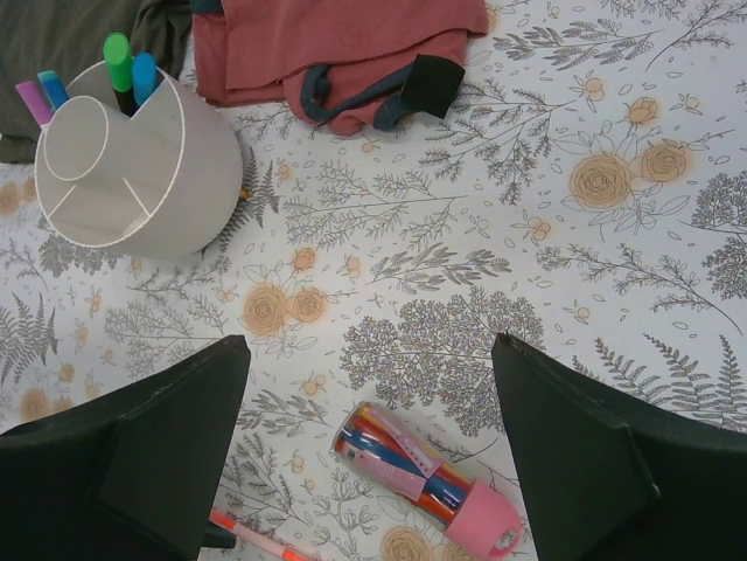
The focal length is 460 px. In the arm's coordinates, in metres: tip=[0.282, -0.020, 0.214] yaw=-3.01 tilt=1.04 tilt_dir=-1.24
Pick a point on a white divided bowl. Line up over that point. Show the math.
White divided bowl: pixel (144, 186)
Going straight down, the gripper lands at: (459, 346)
Offset right in the image ≈ -0.223 m
Offset up in the image ≈ 0.119 m
Image right, in the arm's axes = (cos(yaw), sin(yaw)) = (cos(-3.01), sin(-3.01)) = (-0.991, -0.131)
Image up, in the arm's axes = (-sin(yaw), cos(yaw)) = (0.131, -0.991)
Move = offset right × image right + offset up × image up = -0.223 × (-0.991, -0.131) + 0.119 × (0.131, -0.991) = (0.237, -0.089) m
Goal = tip + move = (0.282, -0.020) + (0.237, -0.089) = (0.519, -0.109) m
Length of the move = √(0.237² + (-0.089)²) = 0.253 m
Lined up before moving (within 0.02 m)? 0.253 ≥ 0.02, so no
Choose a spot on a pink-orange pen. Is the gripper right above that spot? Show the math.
Pink-orange pen: pixel (250, 537)
Going straight down, the gripper lands at: (459, 346)
Offset right in the image ≈ -0.172 m
Offset up in the image ≈ -0.155 m
Image right, in the arm's axes = (cos(yaw), sin(yaw)) = (cos(-3.01), sin(-3.01)) = (-0.991, -0.131)
Image up, in the arm's axes = (-sin(yaw), cos(yaw)) = (0.131, -0.991)
Move = offset right × image right + offset up × image up = -0.172 × (-0.991, -0.131) + (-0.155) × (0.131, -0.991) = (0.150, 0.176) m
Goal = tip + move = (0.282, -0.020) + (0.150, 0.176) = (0.432, 0.156) m
Length of the move = √(0.150² + 0.176²) = 0.231 m
Lined up (within 0.02 m)? 0.231 ≥ 0.02, so no
